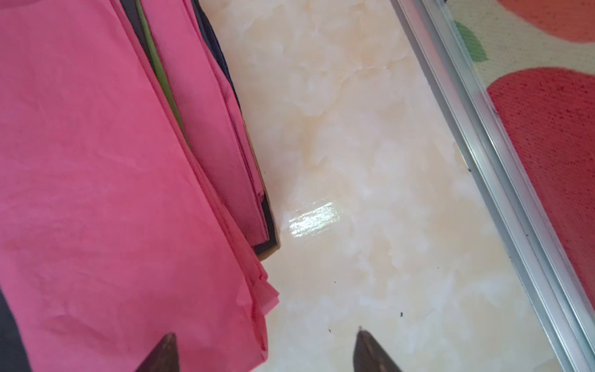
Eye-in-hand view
From where the picture was taken, the pink paper located at (76, 146) is about five inches away.
Of the desk located at (341, 157) and the spot at (75, 226), the camera is closer to the spot at (75, 226).
As the crow flies, the pink paper located at (76, 146) to the desk located at (341, 157) is six inches.
From the camera's viewpoint, the closer of the spot at (203, 71) and the spot at (368, 121) is the spot at (203, 71).
The range from the camera to the spot at (11, 75) is five inches.
The camera sees the spot at (513, 303) at a depth of eight inches.
